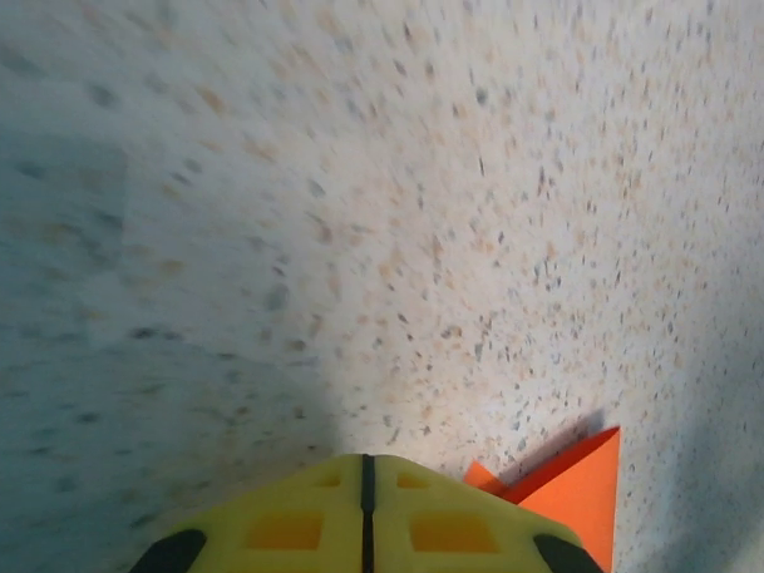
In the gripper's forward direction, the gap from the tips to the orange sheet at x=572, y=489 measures 3.6 cm.
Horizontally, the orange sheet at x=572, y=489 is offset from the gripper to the right.
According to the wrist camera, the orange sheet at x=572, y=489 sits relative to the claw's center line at 4.2 cm down.
